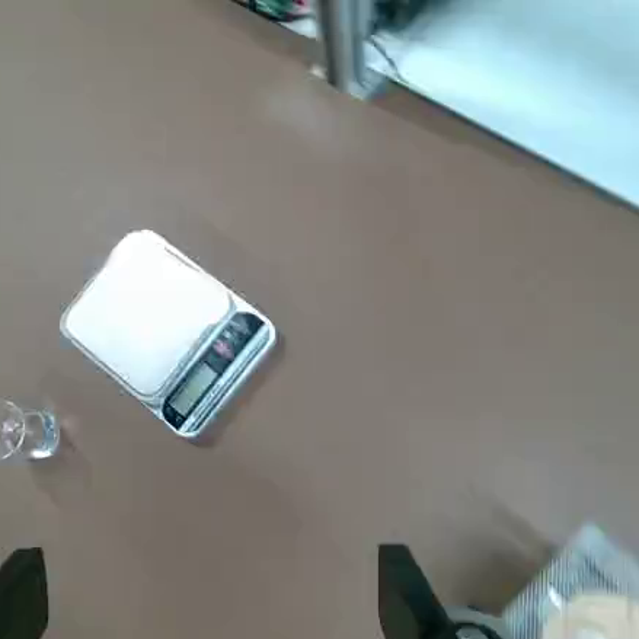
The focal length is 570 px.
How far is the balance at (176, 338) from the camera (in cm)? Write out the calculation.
Actual size ≈ 19.6 cm
Edges: (98, 274), (237, 388)
Size in the image = √((237 − 98)² + (388 − 274)²) = 180 px
Distance from the camera = focal length × actual size ÷ size in the image = 570 × 19.6 ÷ 180 = 62.1 cm
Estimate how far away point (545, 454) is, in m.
0.510
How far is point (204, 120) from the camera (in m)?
0.669
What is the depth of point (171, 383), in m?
0.573
